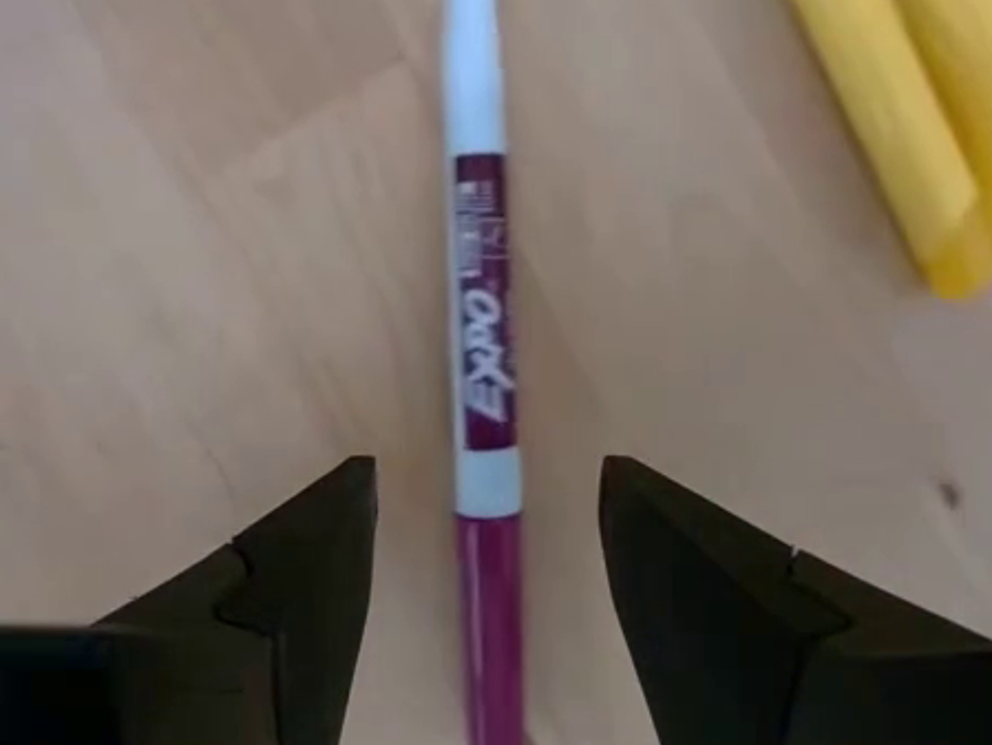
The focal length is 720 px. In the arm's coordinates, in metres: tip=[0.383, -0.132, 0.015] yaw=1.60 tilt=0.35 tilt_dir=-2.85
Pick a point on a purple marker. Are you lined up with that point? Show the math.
Purple marker: at (480, 361)
Spot straight below the gripper: (492, 482)
Error right in the picture ≈ -0.002 m
Error up in the picture ≈ 0.020 m
Picture right, in the arm's axes = (cos(yaw), sin(yaw)) = (cos(1.60), sin(1.60)) = (-0.029, 1.000)
Picture up, in the arm's axes = (-sin(yaw), cos(yaw)) = (-1.000, -0.029)
Move = error right × picture right + error up × picture up = -0.002 × (-0.029, 1.000) + 0.020 × (-1.000, -0.029) = (-0.020, -0.003) m
Target = tip + move = (0.383, -0.132) + (-0.020, -0.003) = (0.363, -0.135) m
Length of the move = √((-0.020)² + (-0.003)²) = 0.02022 m
Lined up (within 0.02 m)? 0.02022 ≥ 0.02, so no
